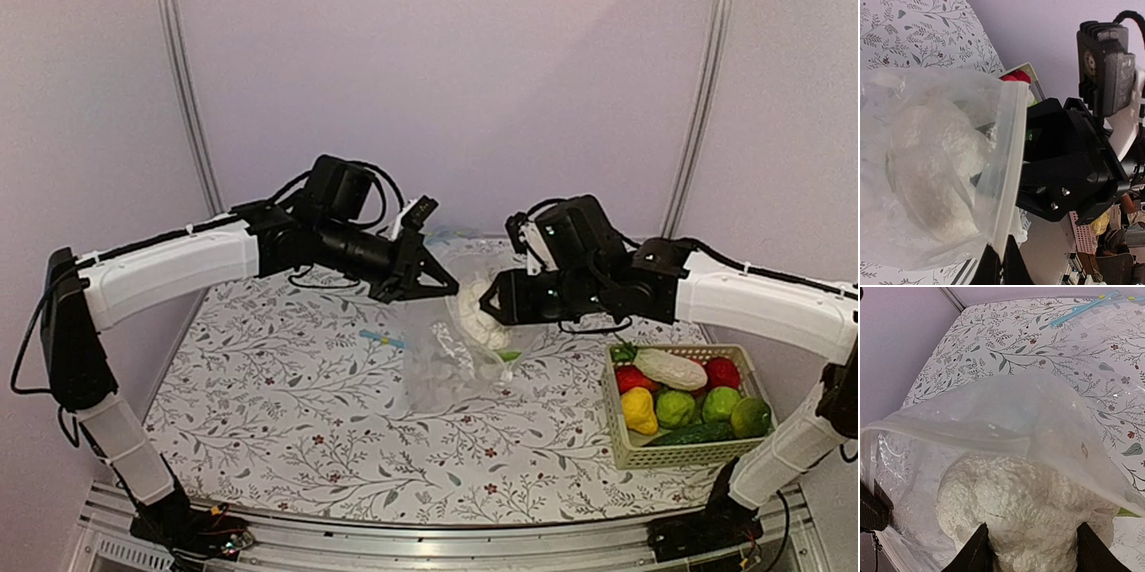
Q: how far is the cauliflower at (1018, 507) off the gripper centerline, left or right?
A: Measured left/right from the fingertips, the cauliflower at (1018, 507) sits 0.6 cm left.
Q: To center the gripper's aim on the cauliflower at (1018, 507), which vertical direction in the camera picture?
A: As shown by the wrist cam, the gripper reaches the cauliflower at (1018, 507) in aim by moving up.
